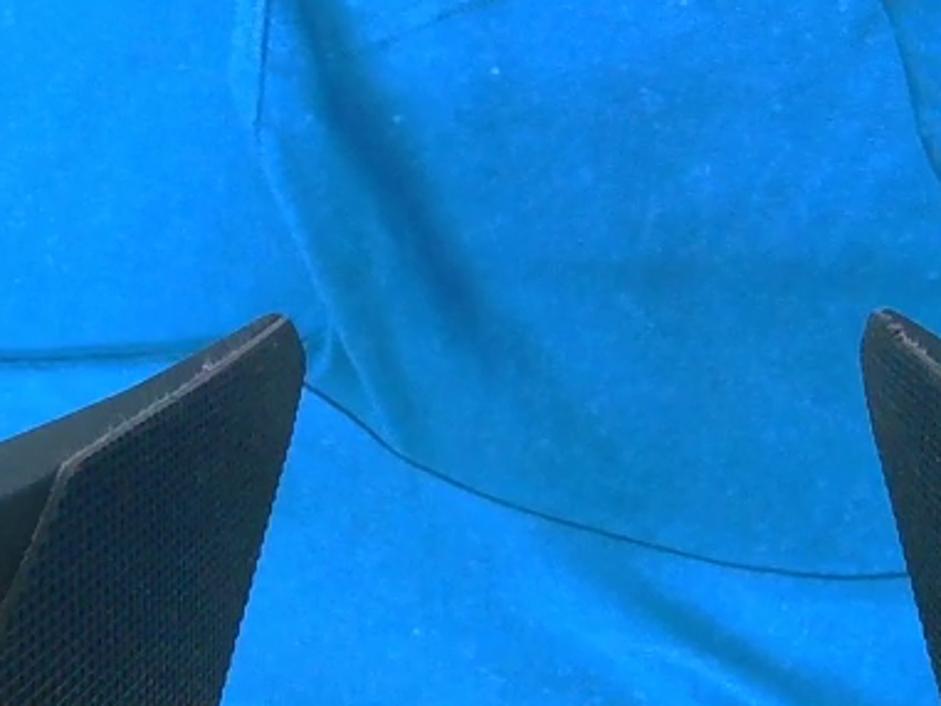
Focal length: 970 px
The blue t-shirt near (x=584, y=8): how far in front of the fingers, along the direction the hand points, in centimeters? That'd be 11.5 centimeters.
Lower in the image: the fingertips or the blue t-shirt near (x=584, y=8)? In the image, the fingertips appear lower than the blue t-shirt near (x=584, y=8).
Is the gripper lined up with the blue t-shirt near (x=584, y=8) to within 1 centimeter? No.
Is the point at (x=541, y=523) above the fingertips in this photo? No.
